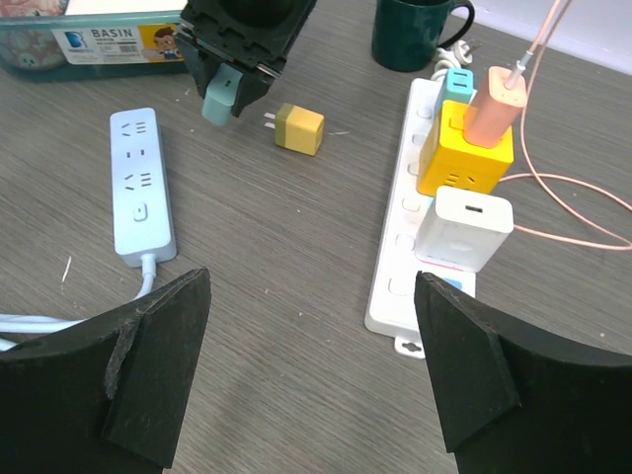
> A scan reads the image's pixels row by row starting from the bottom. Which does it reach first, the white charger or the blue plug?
the white charger
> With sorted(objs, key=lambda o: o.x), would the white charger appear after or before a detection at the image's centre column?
after
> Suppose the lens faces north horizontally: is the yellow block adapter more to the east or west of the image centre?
east
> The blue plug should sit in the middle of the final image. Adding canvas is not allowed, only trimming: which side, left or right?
left
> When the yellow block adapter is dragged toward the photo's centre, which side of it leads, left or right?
left
